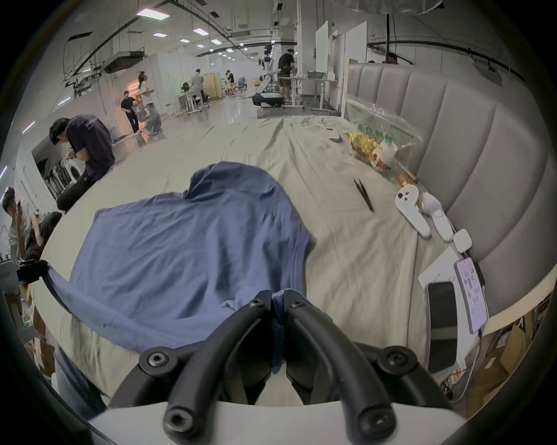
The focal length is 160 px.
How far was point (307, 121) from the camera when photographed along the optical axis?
0.721 meters

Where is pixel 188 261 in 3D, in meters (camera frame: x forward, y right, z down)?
(0.253, -0.157, 0.067)

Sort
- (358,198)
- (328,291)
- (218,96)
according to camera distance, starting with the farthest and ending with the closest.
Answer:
1. (218,96)
2. (358,198)
3. (328,291)

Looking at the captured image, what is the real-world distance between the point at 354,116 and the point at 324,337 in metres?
0.498

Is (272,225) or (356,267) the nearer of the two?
(356,267)

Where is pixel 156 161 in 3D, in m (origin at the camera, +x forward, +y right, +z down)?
(0.544, -0.519, -0.260)

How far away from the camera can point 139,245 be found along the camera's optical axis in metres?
0.272

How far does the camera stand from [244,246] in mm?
270

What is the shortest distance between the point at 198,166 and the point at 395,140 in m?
0.555

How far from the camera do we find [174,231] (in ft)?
0.967

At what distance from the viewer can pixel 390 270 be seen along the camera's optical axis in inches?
8.89

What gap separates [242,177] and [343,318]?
0.345 metres

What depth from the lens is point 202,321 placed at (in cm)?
18.5

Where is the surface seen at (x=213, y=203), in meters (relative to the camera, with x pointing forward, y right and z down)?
(0.331, -0.139, -0.040)

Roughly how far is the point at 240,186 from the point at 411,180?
1.566 ft

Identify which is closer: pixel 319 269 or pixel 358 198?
pixel 319 269

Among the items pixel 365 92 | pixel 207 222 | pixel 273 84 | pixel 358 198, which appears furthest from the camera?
pixel 273 84

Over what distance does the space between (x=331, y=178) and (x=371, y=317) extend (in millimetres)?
318

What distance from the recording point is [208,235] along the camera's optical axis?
0.942ft

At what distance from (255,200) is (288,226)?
0.309ft

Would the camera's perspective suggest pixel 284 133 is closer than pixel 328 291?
No

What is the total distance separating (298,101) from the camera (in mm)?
3181

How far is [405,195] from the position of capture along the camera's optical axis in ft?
0.984
